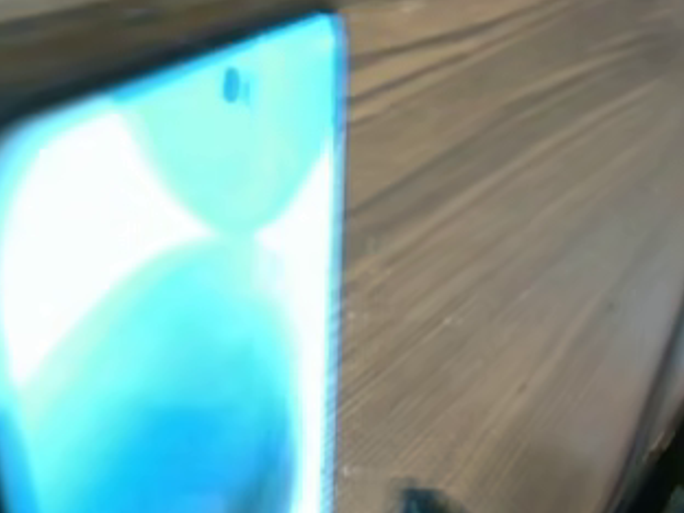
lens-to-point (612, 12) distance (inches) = 7.7
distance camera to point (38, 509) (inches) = 2.6
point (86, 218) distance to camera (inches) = 2.6
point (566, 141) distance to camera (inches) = 7.7
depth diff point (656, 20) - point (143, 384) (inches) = 5.9
